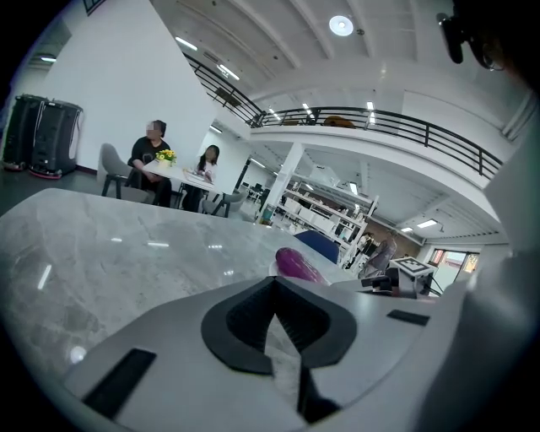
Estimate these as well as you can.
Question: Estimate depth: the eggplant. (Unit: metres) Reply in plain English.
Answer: Roughly 0.22 m.

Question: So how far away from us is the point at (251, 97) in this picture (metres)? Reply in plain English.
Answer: It's 5.49 m away.

